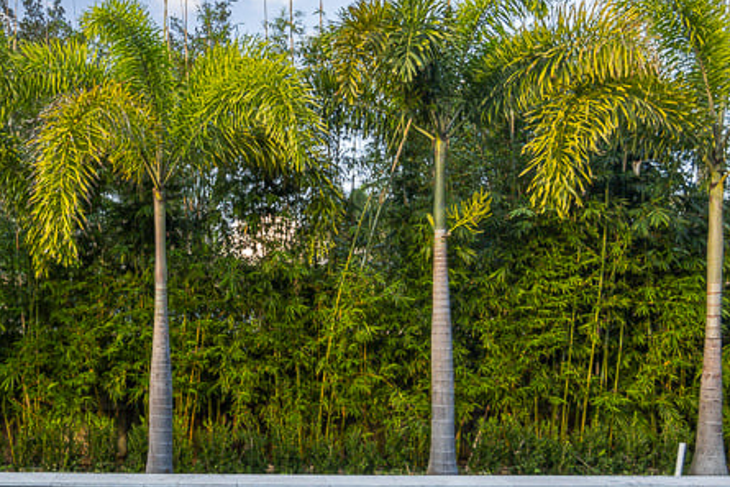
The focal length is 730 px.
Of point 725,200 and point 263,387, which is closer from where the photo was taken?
point 263,387

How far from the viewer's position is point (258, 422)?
21.5 feet

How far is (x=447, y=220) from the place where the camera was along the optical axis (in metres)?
6.26

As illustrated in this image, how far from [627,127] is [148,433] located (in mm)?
4602

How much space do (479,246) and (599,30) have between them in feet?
6.46

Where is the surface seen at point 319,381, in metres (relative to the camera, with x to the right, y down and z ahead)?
(-0.44, 1.28, 6.70)

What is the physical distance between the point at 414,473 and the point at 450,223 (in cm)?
213

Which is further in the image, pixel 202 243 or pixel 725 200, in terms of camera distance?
pixel 725 200

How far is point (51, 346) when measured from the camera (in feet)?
20.5

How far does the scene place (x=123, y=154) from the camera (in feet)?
18.3

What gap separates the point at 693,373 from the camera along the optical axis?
7321 mm

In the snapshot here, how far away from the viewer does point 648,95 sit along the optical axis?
20.5ft

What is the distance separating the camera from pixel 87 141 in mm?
5157

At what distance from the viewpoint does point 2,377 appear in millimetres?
6028

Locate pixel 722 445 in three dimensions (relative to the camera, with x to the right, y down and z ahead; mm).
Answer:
(2676, 1613, 6348)

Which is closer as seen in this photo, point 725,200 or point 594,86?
point 594,86

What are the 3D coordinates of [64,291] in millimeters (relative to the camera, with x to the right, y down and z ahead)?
(-2738, 417, 6254)

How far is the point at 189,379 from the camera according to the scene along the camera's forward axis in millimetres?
6358

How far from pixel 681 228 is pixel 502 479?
301cm

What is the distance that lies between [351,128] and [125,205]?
2105mm

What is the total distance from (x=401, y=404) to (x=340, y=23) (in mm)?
3262
